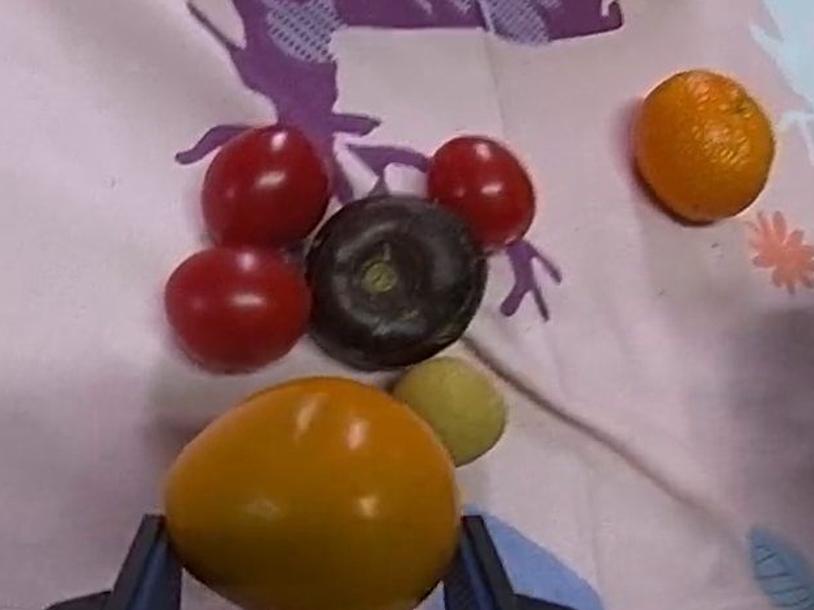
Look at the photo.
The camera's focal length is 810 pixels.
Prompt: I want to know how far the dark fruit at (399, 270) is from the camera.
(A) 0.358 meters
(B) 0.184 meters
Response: B

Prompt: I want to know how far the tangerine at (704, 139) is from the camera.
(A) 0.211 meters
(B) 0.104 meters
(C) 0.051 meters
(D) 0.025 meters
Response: A

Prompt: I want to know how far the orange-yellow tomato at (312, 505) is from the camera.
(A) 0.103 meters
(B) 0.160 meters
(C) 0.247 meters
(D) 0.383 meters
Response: A

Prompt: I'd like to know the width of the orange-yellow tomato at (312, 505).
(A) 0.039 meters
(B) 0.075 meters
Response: A

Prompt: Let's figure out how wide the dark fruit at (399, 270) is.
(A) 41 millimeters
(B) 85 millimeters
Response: A

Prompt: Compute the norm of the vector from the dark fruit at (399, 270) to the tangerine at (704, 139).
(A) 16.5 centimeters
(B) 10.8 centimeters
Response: B

